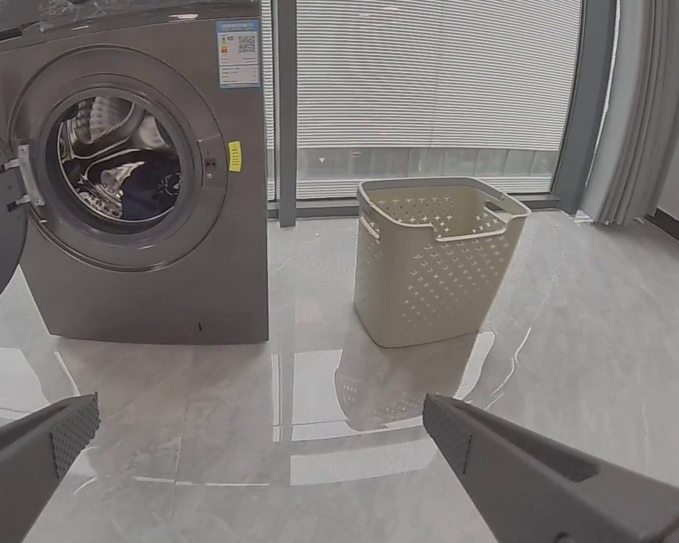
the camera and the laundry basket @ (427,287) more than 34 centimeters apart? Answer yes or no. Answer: yes
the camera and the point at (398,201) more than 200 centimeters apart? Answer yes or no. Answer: no
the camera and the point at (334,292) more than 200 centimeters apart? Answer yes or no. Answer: no
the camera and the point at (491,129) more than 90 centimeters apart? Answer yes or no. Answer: yes
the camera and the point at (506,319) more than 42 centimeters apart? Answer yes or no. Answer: yes
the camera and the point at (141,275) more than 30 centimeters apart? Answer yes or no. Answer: yes
